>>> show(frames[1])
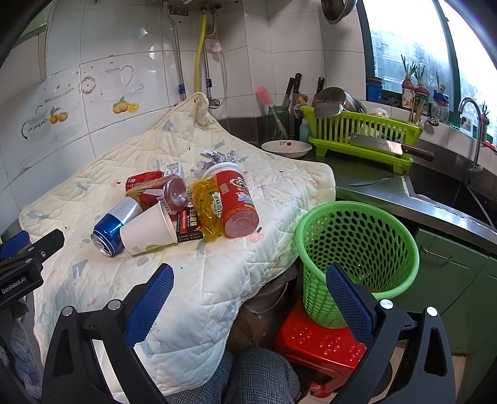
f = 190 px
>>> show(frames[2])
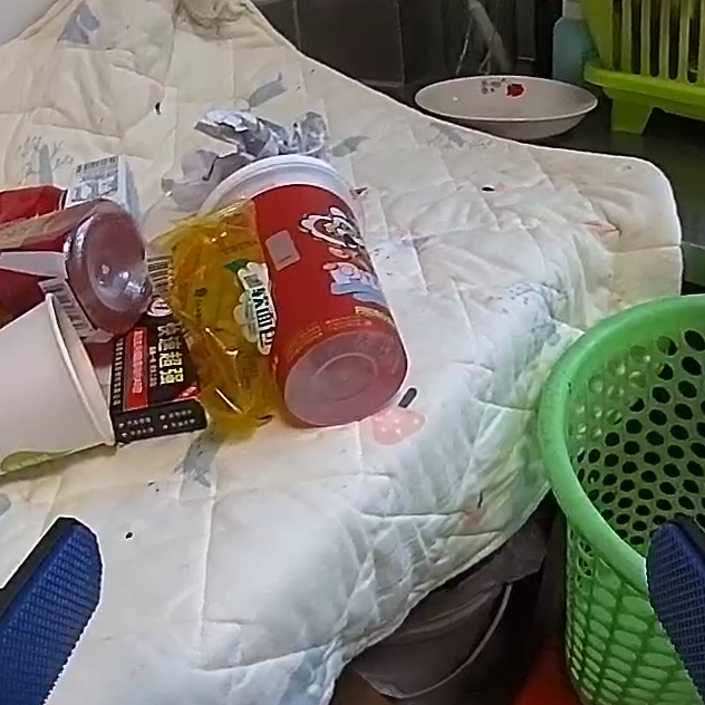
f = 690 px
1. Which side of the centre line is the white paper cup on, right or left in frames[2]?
Left
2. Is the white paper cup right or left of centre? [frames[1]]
Left
